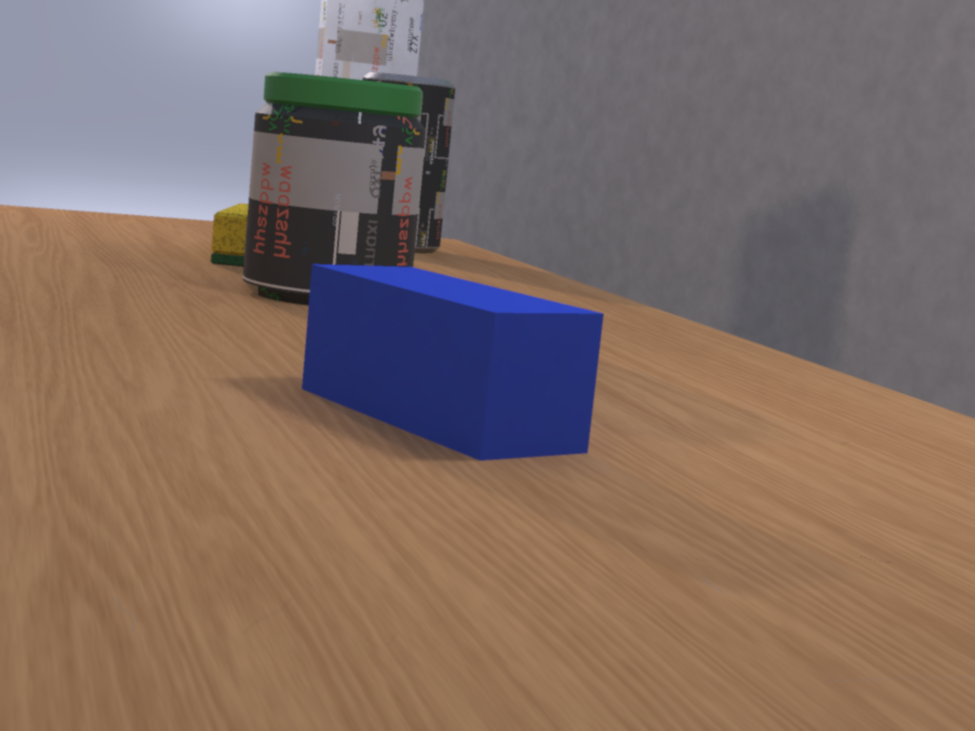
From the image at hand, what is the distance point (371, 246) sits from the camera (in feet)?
2.270

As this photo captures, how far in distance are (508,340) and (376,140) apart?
0.299 m

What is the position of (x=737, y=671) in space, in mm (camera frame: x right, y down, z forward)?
(45, 55, 263)

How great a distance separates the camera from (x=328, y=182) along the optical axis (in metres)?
0.680

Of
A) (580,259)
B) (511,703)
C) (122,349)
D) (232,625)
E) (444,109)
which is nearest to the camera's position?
(511,703)

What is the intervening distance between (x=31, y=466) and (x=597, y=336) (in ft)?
0.535

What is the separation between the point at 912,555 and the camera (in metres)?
0.355

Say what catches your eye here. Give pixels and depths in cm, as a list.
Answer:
- jar [331, 180]: 68.0 cm

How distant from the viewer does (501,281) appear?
900 millimetres

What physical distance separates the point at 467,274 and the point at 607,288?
3.651 metres

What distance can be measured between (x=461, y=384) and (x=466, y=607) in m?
0.139

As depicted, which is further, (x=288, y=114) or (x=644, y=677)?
(x=288, y=114)

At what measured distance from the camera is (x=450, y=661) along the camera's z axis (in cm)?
25.3

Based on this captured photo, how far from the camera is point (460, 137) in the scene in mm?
5379

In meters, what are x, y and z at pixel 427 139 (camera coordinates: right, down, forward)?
(-0.042, -0.157, 1.013)

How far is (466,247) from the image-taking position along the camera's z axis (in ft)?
3.677

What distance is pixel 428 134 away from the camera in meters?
1.013

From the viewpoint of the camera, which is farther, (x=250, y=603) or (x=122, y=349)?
(x=122, y=349)
